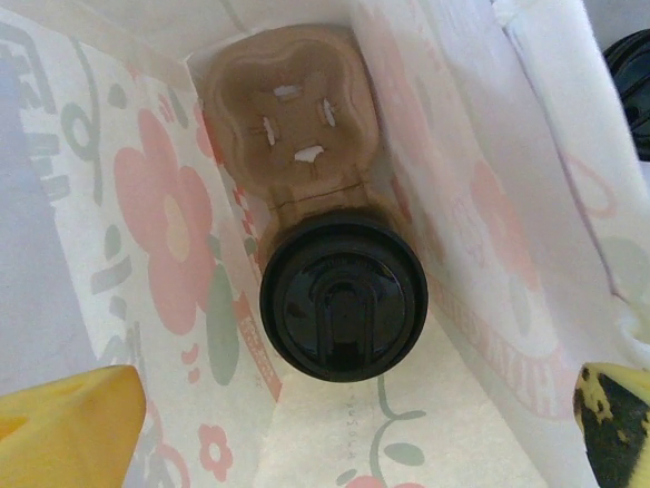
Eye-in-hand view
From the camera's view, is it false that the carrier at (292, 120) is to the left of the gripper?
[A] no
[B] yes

[A]

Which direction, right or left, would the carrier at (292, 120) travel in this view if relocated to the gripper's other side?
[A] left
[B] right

[B]

